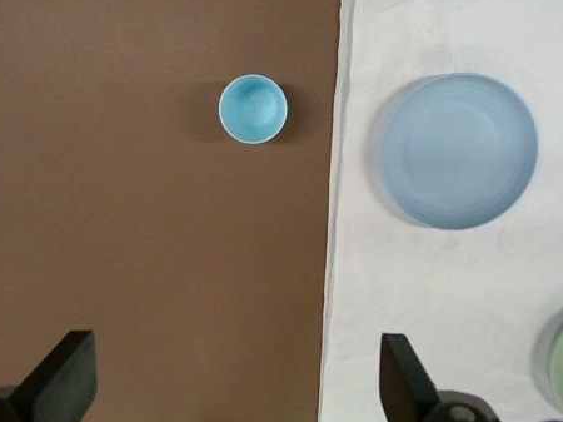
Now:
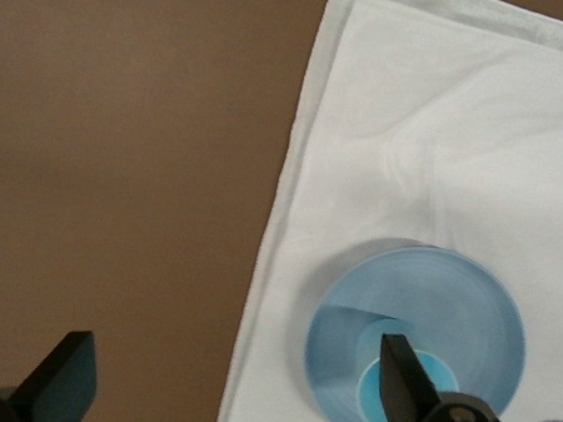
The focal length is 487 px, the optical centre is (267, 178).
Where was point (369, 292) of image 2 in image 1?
[418, 118]
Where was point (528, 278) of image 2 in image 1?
[531, 85]
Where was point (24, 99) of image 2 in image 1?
[147, 35]
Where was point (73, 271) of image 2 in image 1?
[205, 150]
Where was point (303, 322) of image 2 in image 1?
[374, 151]
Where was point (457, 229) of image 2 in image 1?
[472, 60]
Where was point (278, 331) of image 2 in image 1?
[358, 161]
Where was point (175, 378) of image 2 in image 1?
[292, 212]
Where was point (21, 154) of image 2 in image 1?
[153, 75]
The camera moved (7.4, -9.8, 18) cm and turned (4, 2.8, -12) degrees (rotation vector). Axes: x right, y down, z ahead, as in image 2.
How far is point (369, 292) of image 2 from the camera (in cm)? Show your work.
Match in image 1: (418, 118)
Lens distortion: small
Corrected for the turn = (418, 118) rotated by (-4, -2.8, 12) degrees = (397, 182)
Disparity in y = 182 - 292 = -110 px
Pixels from centre = 182 - 178 = 4 px
Depth = (focal length · move down - pixels from centre · move ahead) / disparity = (487 · (-9.8) - 4 · 18) / (-110) = (-4772.6 - 72) / (-110) = -4844.6 / (-110) = 44.0 cm
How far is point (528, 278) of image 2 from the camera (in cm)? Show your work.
Match in image 1: (531, 85)
Lens distortion: small
Corrected for the turn = (531, 85) rotated by (-4, -2.8, 12) degrees = (509, 174)
Disparity in y = 174 - 278 = -104 px
Pixels from centre = 174 - 178 = -4 px
Depth = (focal length · move down - pixels from centre · move ahead) / disparity = (487 · (-9.8) - (-4) · 18) / (-104) = (-4772.6 - (-72)) / (-104) = -4700.6 / (-104) = 45.2 cm
